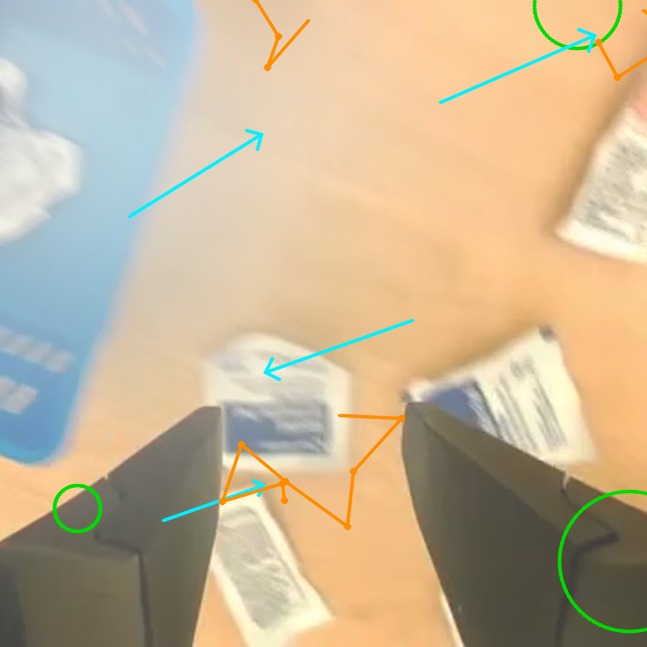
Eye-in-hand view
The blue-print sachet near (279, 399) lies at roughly 19.2 cm from the camera.
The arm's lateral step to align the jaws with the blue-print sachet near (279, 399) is 0.3 cm left.
